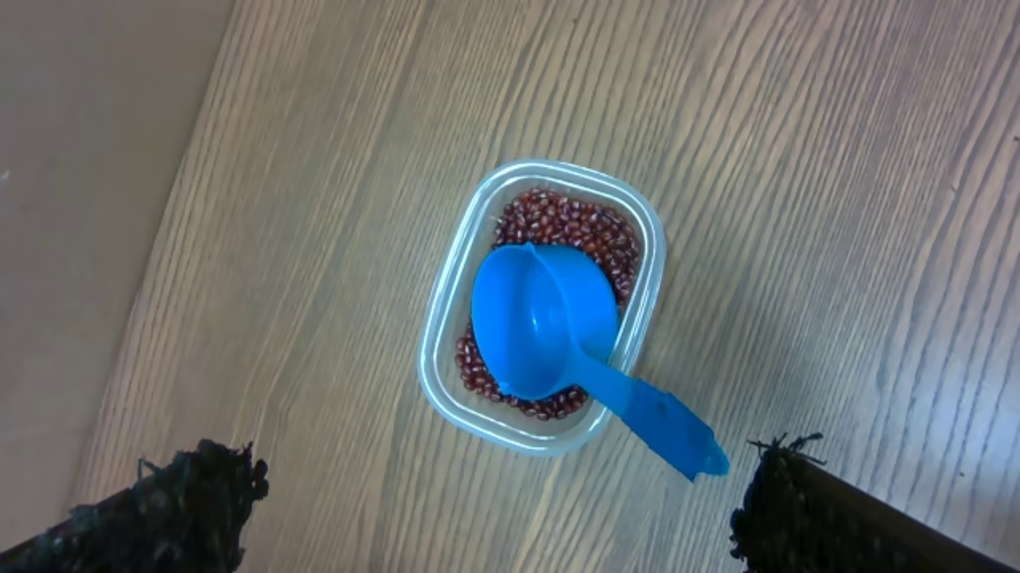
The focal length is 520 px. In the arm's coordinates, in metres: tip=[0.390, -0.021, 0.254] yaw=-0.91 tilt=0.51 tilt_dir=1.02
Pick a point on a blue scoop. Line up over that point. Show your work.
Blue scoop: at (544, 303)
Going straight down, the gripper lands at: (570, 370)
Error right in the picture ≈ -0.018 m
Error up in the picture ≈ 0.033 m
Picture right, in the arm's axes = (cos(yaw), sin(yaw)) = (cos(-0.91), sin(-0.91)) = (0.614, -0.790)
Picture up, in the arm's axes = (-sin(yaw), cos(yaw)) = (0.790, 0.614)
Move = error right · picture right + error up · picture up = -0.018 · (0.614, -0.790) + 0.033 · (0.790, 0.614) = (0.015, 0.034) m
New position = tip + move = (0.390, -0.021) + (0.015, 0.034) = (0.405, 0.013) m
Distance to move = √(0.015² + 0.034²) = 0.037 m
Lined up already (within 0.02 m)? 0.037 ≥ 0.02, so no
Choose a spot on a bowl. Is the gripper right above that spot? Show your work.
Bowl: at (533, 436)
Going straight down, the gripper lands at: (570, 370)
Error right in the picture ≈ -0.025 m
Error up in the picture ≈ -0.044 m
Picture right, in the arm's axes = (cos(yaw), sin(yaw)) = (cos(-0.91), sin(-0.91)) = (0.614, -0.790)
Picture up, in the arm's axes = (-sin(yaw), cos(yaw)) = (0.790, 0.614)
Move = error right · picture right + error up · picture up = -0.025 · (0.614, -0.790) + (-0.044) · (0.790, 0.614) = (-0.050, -0.007) m
New position = tip + move = (0.390, -0.021) + (-0.050, -0.007) = (0.340, -0.028) m
Distance to move = √((-0.050)² + (-0.007)²) = 0.050 m
Lined up (within 0.02 m)? 0.050 ≥ 0.02, so no
